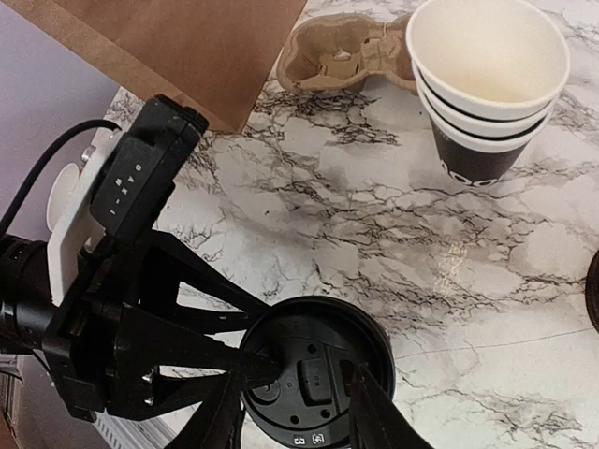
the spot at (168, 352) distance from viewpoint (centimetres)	11.4
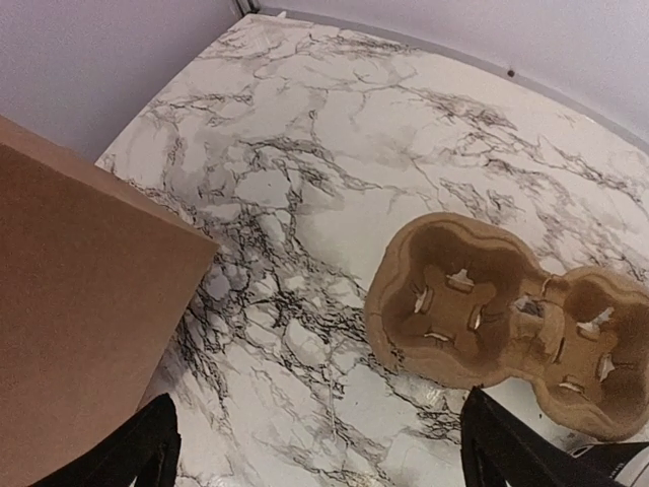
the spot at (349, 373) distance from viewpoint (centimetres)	23.4
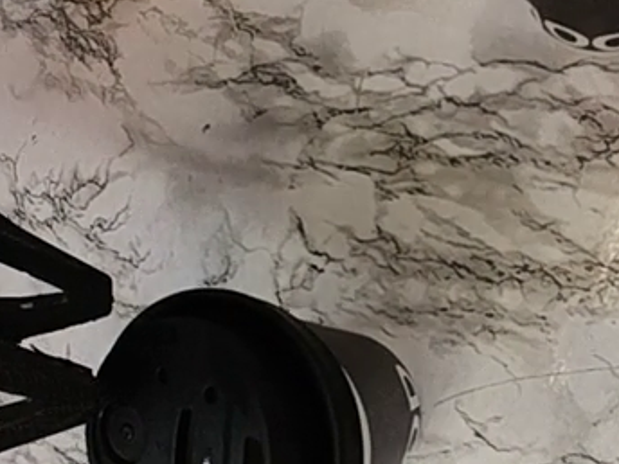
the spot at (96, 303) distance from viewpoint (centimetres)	18.4
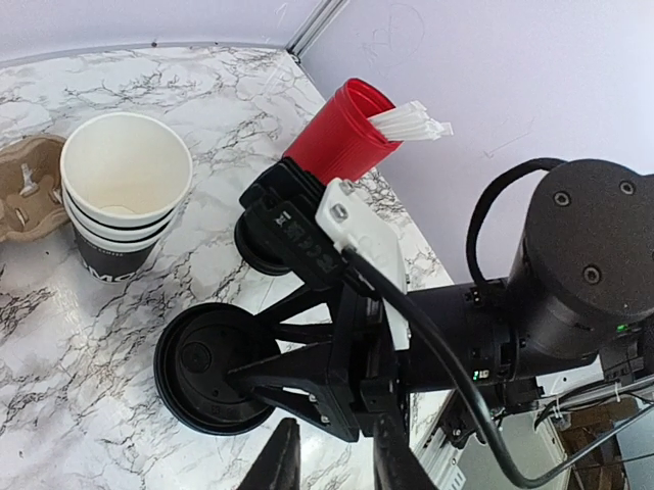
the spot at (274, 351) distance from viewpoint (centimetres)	22.1
